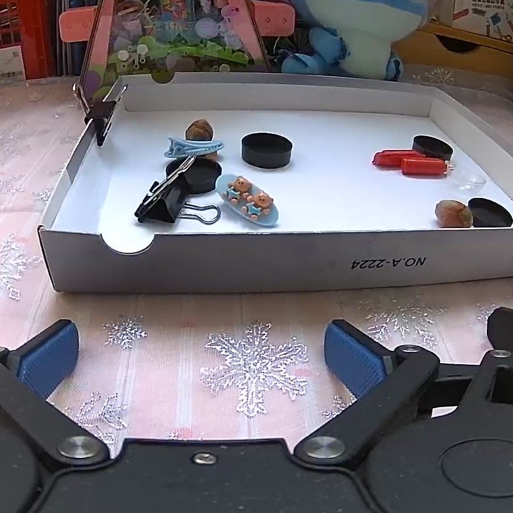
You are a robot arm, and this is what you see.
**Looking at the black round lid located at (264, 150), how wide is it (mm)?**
33 millimeters

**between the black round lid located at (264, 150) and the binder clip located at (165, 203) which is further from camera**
the black round lid

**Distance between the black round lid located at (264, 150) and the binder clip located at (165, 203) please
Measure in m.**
0.087 meters

